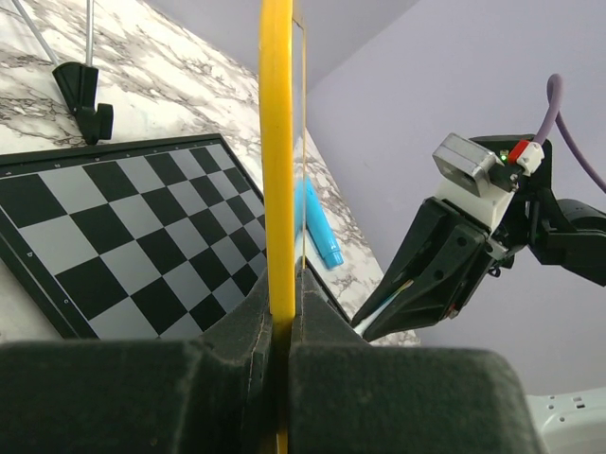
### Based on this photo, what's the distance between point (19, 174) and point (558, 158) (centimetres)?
About 81.7cm

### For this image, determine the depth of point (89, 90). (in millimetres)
About 323mm

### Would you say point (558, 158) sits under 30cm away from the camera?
No

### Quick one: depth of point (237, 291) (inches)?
About 14.1in

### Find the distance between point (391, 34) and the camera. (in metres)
About 0.864m

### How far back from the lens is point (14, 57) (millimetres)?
About 317mm

